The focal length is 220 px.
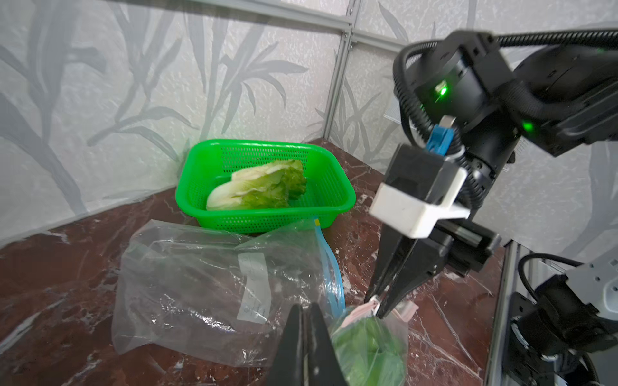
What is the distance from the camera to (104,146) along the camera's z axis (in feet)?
1.454

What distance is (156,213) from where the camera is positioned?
0.486m

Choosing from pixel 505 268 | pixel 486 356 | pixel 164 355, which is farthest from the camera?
pixel 505 268

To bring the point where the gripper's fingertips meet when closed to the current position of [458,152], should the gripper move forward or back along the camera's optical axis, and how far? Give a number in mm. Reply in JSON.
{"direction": "forward", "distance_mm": 49}

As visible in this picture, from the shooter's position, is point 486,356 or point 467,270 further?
point 486,356

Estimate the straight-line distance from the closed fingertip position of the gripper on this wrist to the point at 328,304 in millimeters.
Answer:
313

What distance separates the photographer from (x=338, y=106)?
903 mm

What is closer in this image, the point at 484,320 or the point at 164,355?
the point at 164,355

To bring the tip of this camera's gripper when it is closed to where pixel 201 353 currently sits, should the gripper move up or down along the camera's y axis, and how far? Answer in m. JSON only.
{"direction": "down", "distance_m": 0.168}

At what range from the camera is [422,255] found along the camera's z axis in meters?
0.175

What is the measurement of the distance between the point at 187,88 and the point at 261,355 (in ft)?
1.744

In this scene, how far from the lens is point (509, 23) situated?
521mm

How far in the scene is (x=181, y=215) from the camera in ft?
1.614

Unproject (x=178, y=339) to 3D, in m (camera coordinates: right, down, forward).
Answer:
(-0.190, 0.203, 0.317)

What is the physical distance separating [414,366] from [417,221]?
1.190ft

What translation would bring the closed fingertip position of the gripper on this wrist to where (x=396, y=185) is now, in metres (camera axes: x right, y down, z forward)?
(0.052, -0.054, 0.033)

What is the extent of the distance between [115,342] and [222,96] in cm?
51.6

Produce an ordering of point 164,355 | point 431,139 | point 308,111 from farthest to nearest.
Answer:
point 308,111, point 164,355, point 431,139

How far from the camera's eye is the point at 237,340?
31.9cm

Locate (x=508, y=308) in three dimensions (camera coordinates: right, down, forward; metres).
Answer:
(0.430, 0.236, 0.464)

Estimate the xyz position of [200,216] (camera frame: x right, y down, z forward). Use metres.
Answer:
(-0.190, 0.041, 0.381)

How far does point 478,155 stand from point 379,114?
0.664 meters

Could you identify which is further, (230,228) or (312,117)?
(312,117)

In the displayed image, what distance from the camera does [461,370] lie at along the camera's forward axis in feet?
1.187

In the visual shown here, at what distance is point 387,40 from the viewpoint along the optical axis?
2.234ft

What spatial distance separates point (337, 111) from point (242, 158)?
49.5 cm
